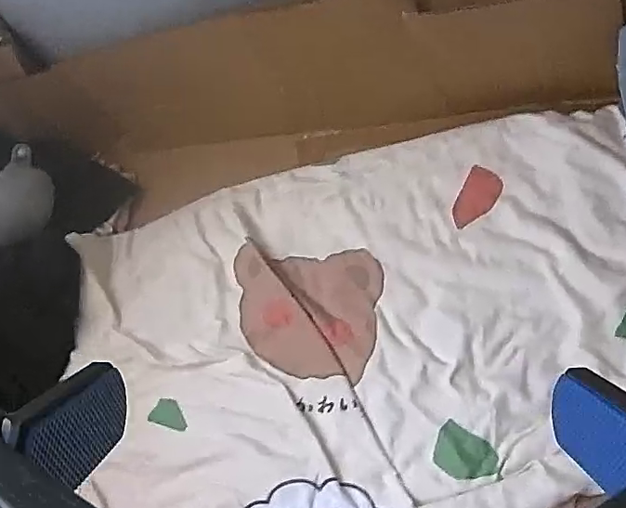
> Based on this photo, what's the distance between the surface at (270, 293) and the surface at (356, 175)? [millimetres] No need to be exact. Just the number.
181
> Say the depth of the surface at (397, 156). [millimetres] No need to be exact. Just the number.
828
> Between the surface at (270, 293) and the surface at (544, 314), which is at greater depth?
surface at (270, 293)
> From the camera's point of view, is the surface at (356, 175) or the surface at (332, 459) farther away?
surface at (356, 175)
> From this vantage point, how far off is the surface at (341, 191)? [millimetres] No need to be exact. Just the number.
836
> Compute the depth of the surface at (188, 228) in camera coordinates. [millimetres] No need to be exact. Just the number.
900
